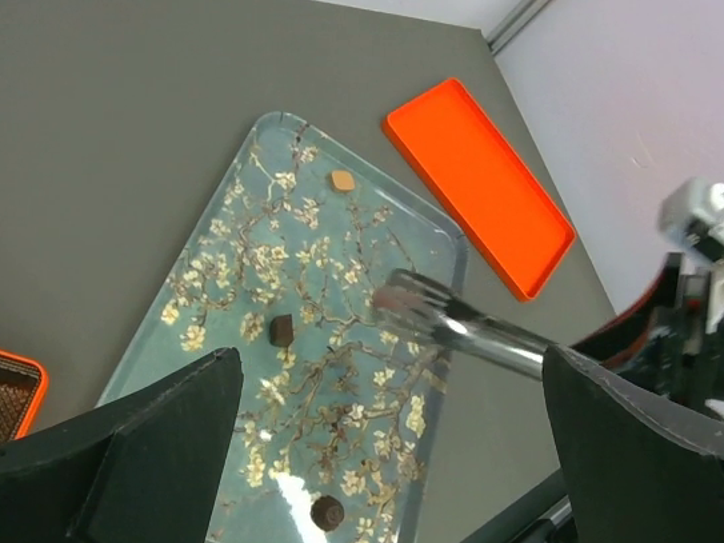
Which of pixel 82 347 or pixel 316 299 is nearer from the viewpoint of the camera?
pixel 82 347

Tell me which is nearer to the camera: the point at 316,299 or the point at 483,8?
the point at 316,299

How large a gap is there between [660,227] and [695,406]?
11.2cm

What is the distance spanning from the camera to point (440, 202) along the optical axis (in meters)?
0.708

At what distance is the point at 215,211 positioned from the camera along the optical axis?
524mm

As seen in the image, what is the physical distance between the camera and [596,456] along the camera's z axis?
0.106m

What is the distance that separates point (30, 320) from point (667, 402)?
44.4 centimetres

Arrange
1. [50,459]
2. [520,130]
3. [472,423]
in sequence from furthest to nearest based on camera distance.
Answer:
1. [520,130]
2. [472,423]
3. [50,459]

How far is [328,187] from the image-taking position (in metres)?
0.612

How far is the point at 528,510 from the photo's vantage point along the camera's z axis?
1.949 ft

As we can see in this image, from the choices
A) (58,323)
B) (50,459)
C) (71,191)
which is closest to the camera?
(50,459)

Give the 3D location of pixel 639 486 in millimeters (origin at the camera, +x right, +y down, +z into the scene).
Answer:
(48, 37, 87)

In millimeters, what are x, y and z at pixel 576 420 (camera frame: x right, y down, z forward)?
(50, 35, 118)

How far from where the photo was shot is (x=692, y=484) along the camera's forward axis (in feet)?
0.231

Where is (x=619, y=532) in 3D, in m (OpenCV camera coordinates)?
(0.049, 0.050, 0.094)

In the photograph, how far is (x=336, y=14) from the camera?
74.9 cm

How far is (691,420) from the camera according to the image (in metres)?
0.086

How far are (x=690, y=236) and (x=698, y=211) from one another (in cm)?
1.4

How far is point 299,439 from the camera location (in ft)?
1.561

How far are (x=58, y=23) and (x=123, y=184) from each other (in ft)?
0.585

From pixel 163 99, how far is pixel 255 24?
7.23 inches

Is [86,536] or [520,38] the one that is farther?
[520,38]

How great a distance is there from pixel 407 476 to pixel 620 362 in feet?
0.902
